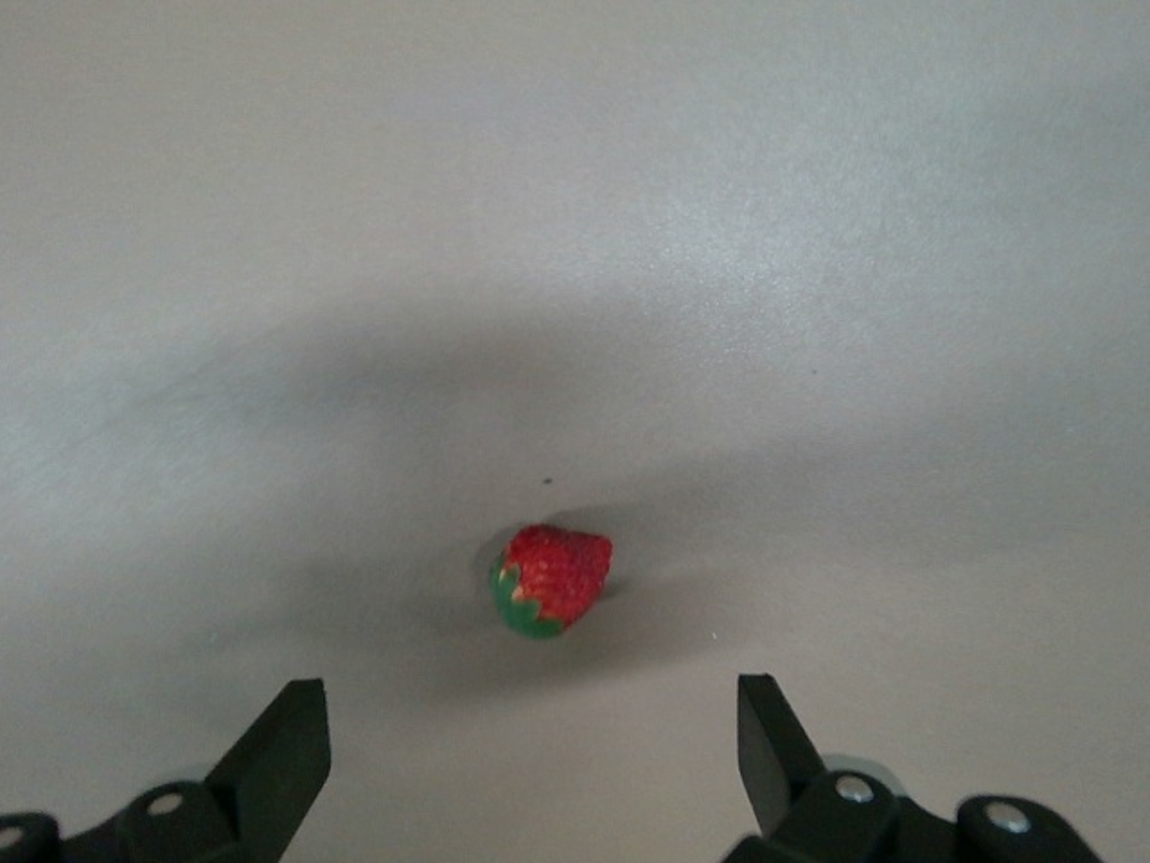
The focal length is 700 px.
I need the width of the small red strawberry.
0.033m
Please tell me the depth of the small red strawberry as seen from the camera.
0.203m
